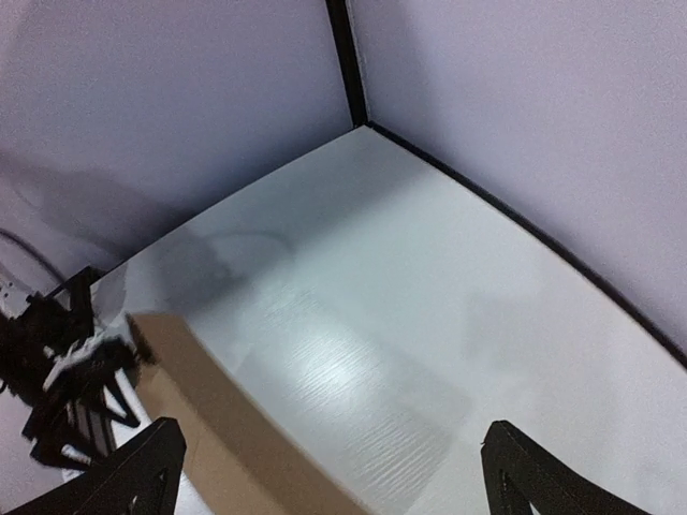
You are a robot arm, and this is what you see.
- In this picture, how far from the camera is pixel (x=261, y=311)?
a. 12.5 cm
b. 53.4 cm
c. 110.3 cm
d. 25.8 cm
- b
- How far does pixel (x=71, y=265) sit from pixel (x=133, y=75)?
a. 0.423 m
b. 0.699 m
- a
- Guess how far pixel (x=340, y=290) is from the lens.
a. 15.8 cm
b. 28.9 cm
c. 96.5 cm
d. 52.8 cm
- d
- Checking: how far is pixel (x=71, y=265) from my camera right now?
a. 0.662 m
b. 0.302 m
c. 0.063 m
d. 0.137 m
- a
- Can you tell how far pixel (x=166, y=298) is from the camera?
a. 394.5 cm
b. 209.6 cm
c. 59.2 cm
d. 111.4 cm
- c
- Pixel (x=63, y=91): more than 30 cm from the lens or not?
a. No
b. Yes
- b
